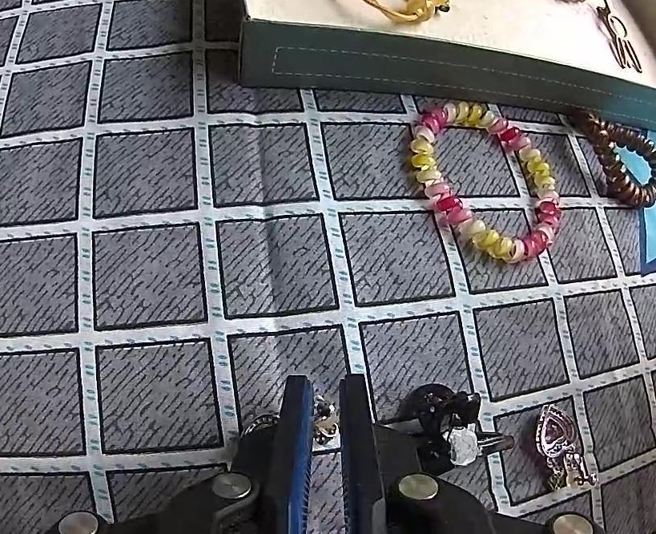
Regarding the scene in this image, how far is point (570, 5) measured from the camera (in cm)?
25.3

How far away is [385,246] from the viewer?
0.568 ft

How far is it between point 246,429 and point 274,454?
2.48 inches

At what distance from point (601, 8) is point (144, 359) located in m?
0.331

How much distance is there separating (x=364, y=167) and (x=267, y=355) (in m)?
0.079

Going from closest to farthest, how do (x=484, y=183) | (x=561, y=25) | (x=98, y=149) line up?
(x=98, y=149), (x=484, y=183), (x=561, y=25)

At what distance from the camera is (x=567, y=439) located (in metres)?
0.159

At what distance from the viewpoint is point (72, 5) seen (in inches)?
7.31

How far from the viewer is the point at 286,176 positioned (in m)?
0.174

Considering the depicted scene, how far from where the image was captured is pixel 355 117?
0.190 m

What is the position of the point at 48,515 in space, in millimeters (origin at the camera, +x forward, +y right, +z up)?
(121, -86, -77)

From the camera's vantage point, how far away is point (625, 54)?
0.247 m

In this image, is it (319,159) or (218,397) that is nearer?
(218,397)

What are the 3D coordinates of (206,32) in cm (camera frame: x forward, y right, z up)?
(19.0, -5.2, 10.0)

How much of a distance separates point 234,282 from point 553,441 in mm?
126

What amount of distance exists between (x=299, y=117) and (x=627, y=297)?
0.528 feet

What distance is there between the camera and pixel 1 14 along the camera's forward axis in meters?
0.177

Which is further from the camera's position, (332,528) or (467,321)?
(467,321)

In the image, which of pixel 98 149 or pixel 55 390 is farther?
pixel 98 149

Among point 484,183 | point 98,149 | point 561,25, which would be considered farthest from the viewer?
point 561,25

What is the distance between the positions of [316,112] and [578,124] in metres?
0.124

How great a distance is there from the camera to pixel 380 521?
2.72 inches

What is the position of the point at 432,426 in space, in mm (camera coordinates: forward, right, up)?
(144, 32, -49)
